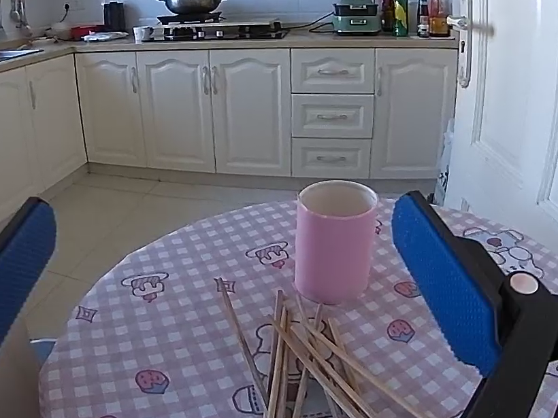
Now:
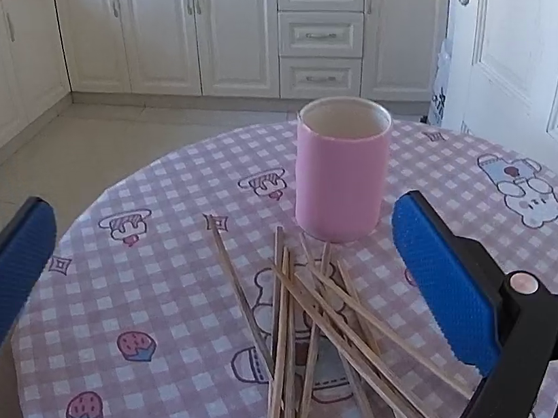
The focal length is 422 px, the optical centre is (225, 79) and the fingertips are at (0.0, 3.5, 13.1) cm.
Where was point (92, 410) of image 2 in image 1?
out of view
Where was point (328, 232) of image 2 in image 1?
[321, 295]
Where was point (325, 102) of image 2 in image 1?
[322, 184]
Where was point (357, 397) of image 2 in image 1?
out of view
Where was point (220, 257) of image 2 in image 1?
[227, 314]
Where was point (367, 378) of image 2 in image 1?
[347, 412]
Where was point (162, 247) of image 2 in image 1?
[177, 303]
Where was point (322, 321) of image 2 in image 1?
[312, 366]
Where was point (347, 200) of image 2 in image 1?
[338, 268]
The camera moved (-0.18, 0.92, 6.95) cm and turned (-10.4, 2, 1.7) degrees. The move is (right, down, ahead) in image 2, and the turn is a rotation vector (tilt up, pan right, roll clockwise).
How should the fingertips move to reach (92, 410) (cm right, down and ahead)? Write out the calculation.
Match in image 1: out of view, so can't triangulate
Depth by eye ≈ 20.2 cm
Right of the camera ≈ -8.7 cm
Down from the camera ≈ 21.9 cm
Offset = (right, down, depth) − fingertips = (-8.7, 21.9, 20.2) − (0.0, 3.5, 13.1) = (-8.7, 18.4, 7.1) cm
Is that point where the fingertips would close? no
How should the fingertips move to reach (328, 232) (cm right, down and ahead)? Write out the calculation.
Match in image 1: (321, 295)
Lens distortion: too large to triangulate
Depth by eye ≈ 34.8 cm
Right of the camera ≈ 9.1 cm
Down from the camera ≈ 13.6 cm
Offset = (right, down, depth) − fingertips = (9.1, 13.6, 34.8) − (0.0, 3.5, 13.1) = (9.1, 10.1, 21.7) cm
Is that point where the fingertips would close? no
